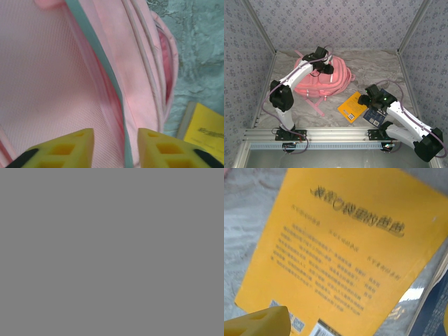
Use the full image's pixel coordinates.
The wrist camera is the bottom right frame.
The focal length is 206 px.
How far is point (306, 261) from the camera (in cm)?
19.2
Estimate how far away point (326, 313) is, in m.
0.20
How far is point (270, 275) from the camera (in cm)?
20.7
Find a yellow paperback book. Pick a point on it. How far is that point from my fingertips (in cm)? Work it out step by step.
Where the fingertips would meet: at (366, 314), depth ≈ 9.3 cm
Yellow paperback book: at (354, 247), depth ≈ 17.6 cm
Forward = object depth - fingertip depth = 17.6 - 9.3 = 8.3 cm
Right of the fingertips ≈ -1.0 cm
Down from the fingertips ≈ -2.6 cm
Straight-line distance = √(forward² + right² + down²) = √(8.3² + (-1.0)² + (-2.6)²) = 8.8 cm
